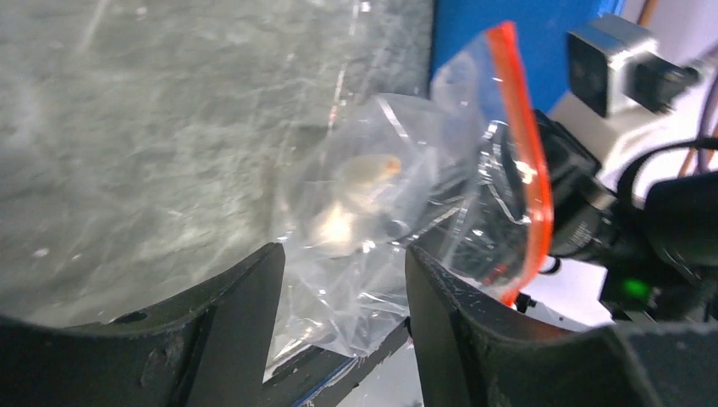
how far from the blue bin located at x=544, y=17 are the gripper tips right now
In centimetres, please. ~22.1 centimetres
